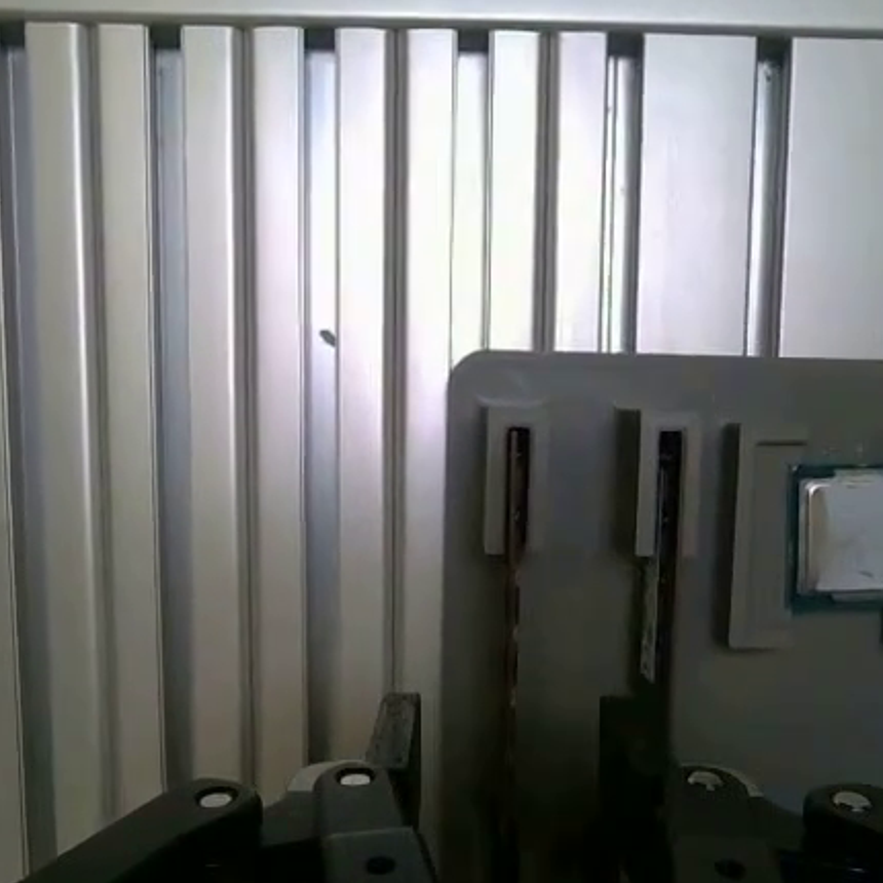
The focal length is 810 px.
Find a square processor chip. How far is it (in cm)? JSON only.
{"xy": [859, 514], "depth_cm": 20.4}
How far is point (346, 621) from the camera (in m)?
0.22
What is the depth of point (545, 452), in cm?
19.3
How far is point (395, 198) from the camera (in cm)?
21.4
